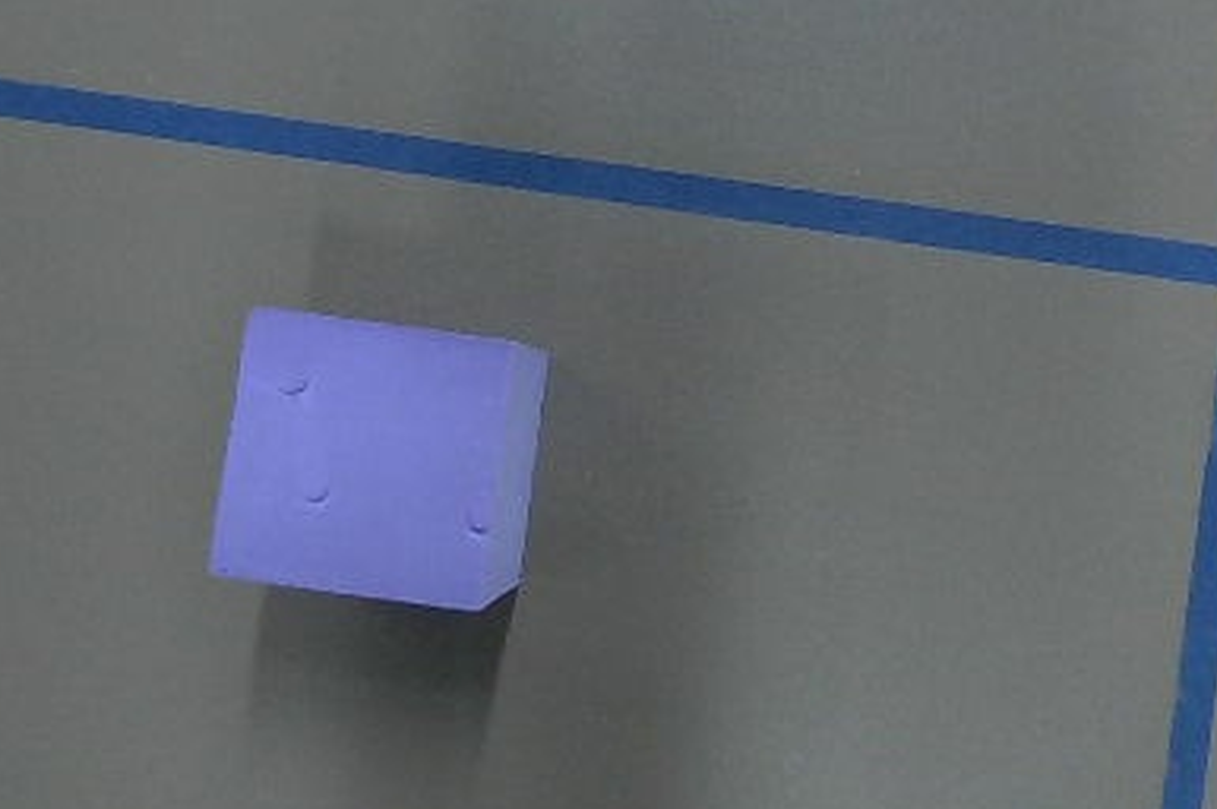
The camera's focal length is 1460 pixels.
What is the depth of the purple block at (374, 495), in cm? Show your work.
Physical size ≈ 5.9 cm
Endpoints: (361, 596), (398, 327)
Size in the image = √((398 − 361)² + (596 − 327)²) = 272 px
Depth = focal length × physical size ÷ size in the image = 1460 × 5.9 ÷ 272 = 31.7 cm
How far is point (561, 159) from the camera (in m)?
0.39
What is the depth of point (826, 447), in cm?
37.5
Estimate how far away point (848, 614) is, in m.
0.37
